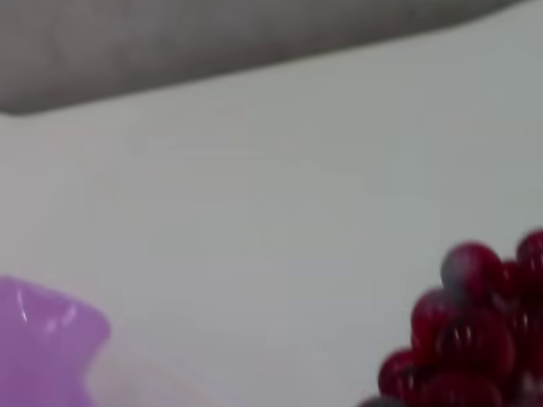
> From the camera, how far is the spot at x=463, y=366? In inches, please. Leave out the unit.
9.9
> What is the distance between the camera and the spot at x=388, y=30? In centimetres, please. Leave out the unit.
62.0
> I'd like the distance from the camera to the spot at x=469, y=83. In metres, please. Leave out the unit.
0.496
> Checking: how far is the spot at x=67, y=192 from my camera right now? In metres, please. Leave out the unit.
0.530
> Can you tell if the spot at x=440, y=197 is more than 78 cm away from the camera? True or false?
False
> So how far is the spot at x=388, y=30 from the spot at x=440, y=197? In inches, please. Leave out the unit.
9.7
